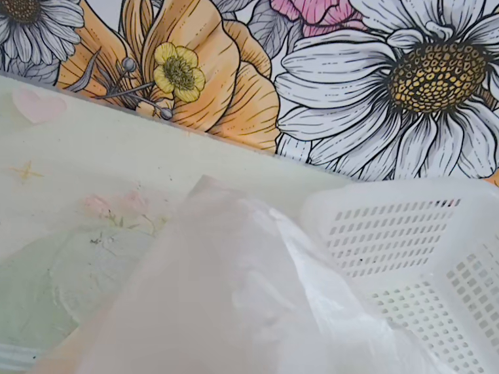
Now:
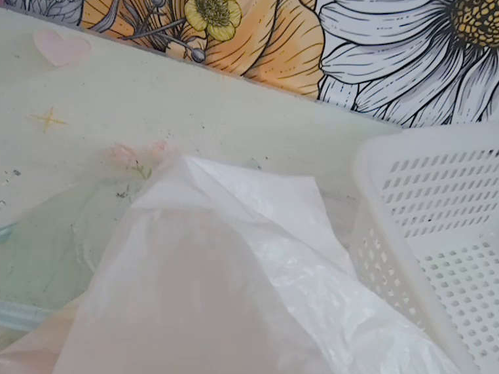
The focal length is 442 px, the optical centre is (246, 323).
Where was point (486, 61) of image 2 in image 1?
[420, 124]
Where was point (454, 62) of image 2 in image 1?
[393, 124]
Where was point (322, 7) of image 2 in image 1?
[276, 76]
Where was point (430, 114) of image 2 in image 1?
[376, 168]
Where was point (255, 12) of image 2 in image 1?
[217, 79]
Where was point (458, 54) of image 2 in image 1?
[396, 118]
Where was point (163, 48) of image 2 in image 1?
[133, 107]
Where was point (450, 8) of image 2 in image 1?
[386, 80]
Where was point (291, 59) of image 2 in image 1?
[251, 119]
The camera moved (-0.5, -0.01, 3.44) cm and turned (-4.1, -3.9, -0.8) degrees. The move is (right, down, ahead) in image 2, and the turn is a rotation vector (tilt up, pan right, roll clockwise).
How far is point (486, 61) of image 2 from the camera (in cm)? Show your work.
In image 1: (420, 124)
Lens distortion: small, but non-square pixels can throw off triangulation
Estimated depth ≈ 47.4 cm
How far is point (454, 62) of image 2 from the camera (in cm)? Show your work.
In image 1: (393, 124)
Lens distortion: small, but non-square pixels can throw off triangulation
Estimated depth ≈ 47.7 cm
